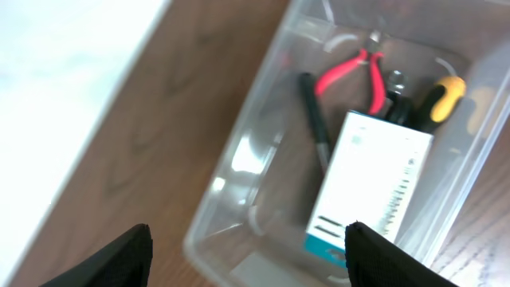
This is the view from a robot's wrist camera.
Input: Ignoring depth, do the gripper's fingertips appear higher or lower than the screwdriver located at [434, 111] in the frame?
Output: Lower
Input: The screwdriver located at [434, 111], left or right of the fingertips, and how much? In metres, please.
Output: Right by 0.176 metres
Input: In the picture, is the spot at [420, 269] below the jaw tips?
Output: Yes
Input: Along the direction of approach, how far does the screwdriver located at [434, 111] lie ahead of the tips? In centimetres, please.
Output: About 17.2 centimetres
